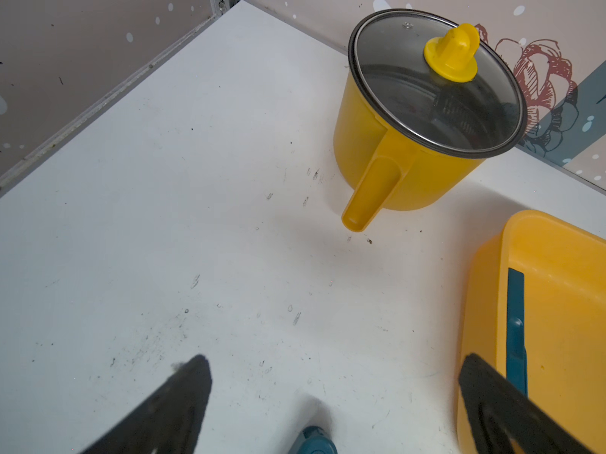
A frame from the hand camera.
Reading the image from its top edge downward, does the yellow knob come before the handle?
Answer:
Yes.
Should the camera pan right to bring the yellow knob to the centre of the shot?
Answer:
Yes.
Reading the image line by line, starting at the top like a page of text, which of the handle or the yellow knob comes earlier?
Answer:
The yellow knob.
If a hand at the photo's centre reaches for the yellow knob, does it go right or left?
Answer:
Right.
